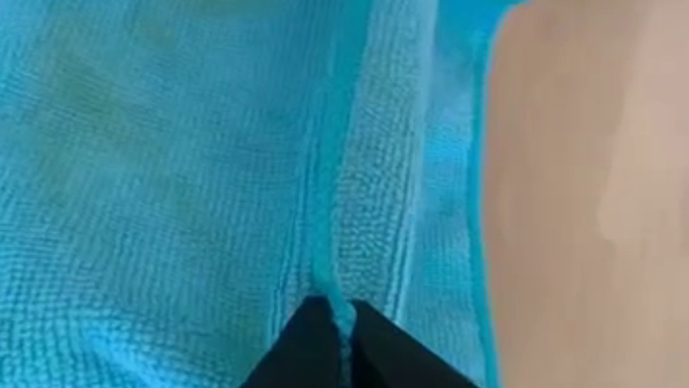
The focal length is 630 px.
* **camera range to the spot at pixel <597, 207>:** 0.255 meters
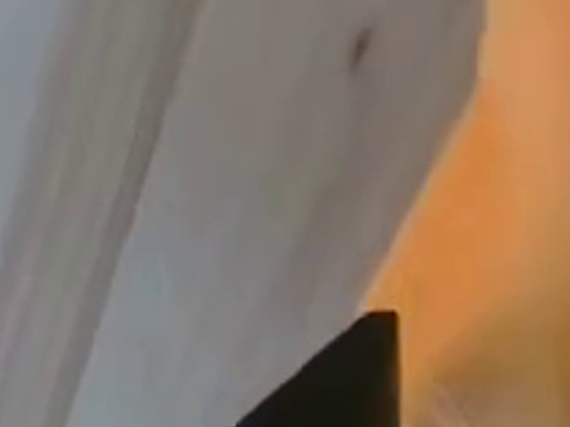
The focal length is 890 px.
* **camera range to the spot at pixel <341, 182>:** 0.149 meters
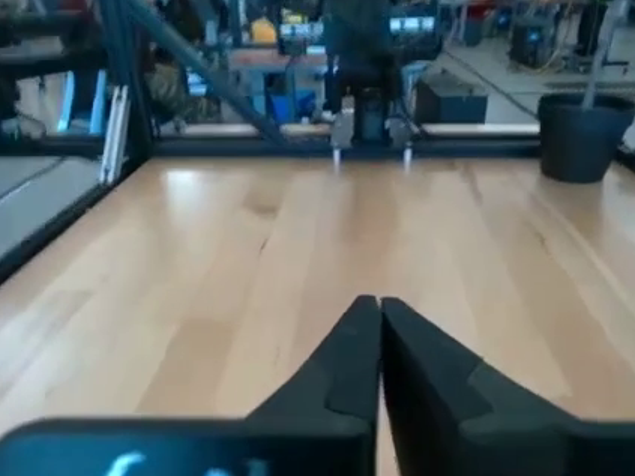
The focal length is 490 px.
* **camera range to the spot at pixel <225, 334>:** 0.393 meters
